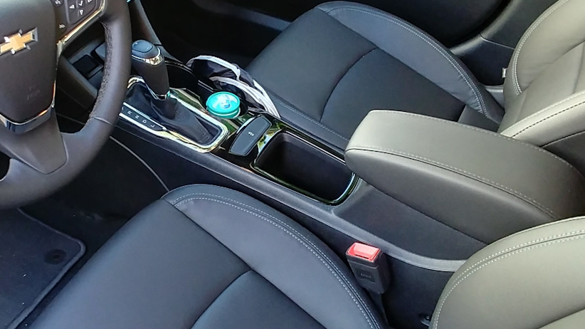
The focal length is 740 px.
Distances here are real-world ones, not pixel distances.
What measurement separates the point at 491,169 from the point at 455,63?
748 mm

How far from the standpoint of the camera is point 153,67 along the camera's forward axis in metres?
1.43

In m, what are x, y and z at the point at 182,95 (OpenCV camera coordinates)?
(-0.23, -0.14, 1.52)

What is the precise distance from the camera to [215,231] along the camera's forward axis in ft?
4.10

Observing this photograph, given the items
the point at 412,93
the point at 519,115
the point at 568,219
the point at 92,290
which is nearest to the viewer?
the point at 568,219

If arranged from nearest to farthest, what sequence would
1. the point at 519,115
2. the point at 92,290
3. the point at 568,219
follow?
the point at 568,219, the point at 92,290, the point at 519,115

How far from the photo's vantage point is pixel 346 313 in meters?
1.19

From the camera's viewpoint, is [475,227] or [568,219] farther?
[475,227]

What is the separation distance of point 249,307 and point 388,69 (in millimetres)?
818

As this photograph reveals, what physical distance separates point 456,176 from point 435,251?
0.64 feet

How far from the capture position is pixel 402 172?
1.16 meters

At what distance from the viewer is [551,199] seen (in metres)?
1.14

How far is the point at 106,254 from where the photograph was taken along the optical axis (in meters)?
1.18

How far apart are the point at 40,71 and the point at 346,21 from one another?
1014 mm

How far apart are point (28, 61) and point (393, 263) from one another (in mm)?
698

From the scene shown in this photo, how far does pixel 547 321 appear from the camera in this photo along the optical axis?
0.89 m

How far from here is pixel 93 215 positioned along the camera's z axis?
69.9 inches

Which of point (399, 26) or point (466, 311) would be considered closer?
point (466, 311)

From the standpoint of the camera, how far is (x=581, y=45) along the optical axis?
1.44 metres

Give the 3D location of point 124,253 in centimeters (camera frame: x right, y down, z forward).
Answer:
(-27, 14, 118)

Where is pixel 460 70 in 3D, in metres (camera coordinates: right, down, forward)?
(0.39, -0.23, 1.84)

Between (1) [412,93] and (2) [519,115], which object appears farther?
(1) [412,93]

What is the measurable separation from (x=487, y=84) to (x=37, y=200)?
153 cm
